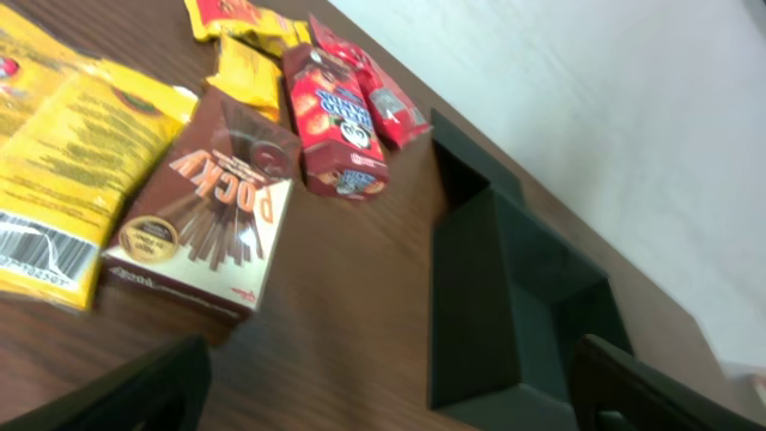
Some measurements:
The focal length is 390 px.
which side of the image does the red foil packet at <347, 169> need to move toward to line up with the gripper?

right

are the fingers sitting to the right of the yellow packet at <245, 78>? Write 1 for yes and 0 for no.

1

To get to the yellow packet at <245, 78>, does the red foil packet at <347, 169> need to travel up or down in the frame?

up

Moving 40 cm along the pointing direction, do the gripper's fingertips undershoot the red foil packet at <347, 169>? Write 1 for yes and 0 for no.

0

